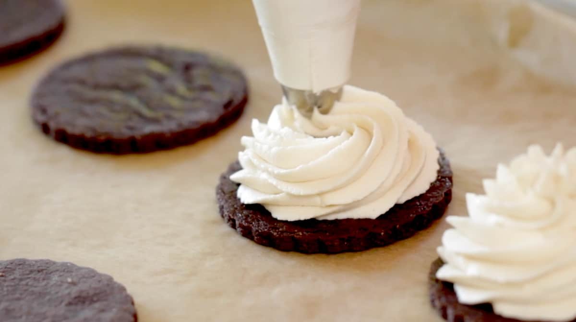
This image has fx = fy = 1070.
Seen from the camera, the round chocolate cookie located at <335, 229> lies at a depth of 28 centimeters.
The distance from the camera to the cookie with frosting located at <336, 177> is 28 centimeters.
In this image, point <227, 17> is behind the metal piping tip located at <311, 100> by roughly 13 centimeters.
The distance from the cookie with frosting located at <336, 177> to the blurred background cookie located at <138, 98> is 11 centimeters.
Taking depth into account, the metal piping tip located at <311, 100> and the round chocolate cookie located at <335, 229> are 4 centimeters apart.
